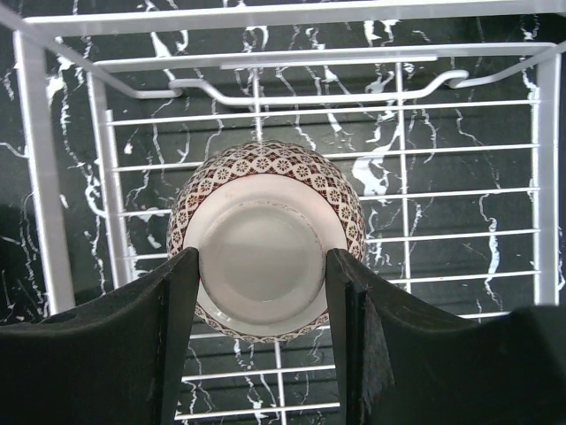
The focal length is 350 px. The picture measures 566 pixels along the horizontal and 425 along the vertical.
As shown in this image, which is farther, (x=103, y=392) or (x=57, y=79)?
(x=57, y=79)

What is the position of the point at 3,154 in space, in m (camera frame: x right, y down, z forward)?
(-0.194, -0.042, 0.239)

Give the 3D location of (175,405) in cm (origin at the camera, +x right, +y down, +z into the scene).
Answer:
(-3.3, 5.7, 10.4)

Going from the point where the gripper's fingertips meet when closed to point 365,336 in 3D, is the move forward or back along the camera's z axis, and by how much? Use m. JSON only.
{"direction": "back", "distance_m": 0.064}

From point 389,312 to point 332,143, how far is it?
0.185 meters

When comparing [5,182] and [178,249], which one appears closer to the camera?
[178,249]

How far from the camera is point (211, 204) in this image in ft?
0.502

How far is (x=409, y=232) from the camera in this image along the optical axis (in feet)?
0.841

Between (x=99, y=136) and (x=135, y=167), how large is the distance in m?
0.028

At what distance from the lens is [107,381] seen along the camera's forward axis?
6.3 centimetres

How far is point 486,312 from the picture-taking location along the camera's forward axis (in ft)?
0.872

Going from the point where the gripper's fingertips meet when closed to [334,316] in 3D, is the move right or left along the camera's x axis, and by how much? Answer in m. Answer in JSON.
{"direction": "right", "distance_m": 0.027}

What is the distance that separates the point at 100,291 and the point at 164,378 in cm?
18.9

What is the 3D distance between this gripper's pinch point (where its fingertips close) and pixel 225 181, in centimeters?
3.8

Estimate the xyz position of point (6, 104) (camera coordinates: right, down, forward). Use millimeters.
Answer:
(-190, -76, 236)

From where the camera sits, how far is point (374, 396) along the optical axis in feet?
0.257

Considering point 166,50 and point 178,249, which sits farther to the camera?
point 166,50

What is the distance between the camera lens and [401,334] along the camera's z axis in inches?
2.41

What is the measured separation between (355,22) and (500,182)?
6.17 inches

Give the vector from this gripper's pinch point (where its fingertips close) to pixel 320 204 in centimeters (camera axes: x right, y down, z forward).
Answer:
(2.5, -2.2, 0.6)

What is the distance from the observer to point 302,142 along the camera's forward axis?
0.246 meters

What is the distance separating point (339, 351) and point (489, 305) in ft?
0.668

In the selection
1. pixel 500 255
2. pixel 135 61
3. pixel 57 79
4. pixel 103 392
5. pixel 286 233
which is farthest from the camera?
pixel 500 255

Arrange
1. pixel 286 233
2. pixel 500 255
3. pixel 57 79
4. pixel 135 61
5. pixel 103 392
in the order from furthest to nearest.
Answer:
pixel 500 255 > pixel 57 79 > pixel 135 61 > pixel 286 233 > pixel 103 392

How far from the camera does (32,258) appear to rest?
0.811 feet

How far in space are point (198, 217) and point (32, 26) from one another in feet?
0.308

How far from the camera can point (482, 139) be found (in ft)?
0.822
